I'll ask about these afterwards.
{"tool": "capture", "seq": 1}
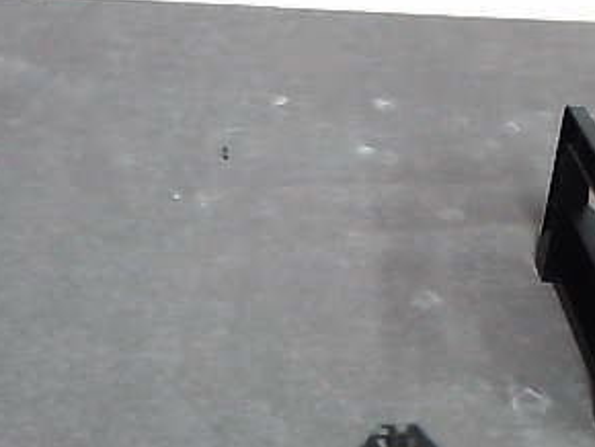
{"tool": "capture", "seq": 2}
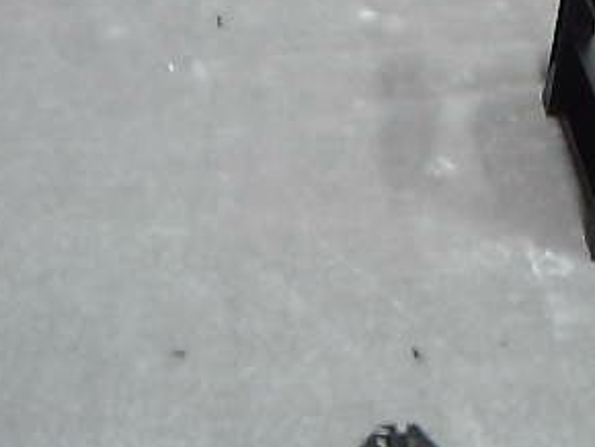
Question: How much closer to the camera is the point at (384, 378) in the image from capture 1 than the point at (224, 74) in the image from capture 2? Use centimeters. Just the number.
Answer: 9.8

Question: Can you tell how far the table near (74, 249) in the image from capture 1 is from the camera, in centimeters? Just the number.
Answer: 41.9

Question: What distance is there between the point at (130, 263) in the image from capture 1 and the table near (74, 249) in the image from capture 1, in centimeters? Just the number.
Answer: 2.7

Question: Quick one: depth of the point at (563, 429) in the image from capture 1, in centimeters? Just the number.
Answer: 31.9

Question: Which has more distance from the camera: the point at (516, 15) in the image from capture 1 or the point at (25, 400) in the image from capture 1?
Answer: point at (516, 15) in the image from capture 1

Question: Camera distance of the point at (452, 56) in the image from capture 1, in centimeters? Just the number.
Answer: 66.6

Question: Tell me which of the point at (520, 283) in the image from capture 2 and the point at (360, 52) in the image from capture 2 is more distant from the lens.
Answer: point at (360, 52) in the image from capture 2

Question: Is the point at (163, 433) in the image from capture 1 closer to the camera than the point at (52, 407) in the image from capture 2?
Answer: No.

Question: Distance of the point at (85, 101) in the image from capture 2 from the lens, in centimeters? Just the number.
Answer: 42.0

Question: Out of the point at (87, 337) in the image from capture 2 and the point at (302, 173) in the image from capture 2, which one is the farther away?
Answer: point at (302, 173) in the image from capture 2

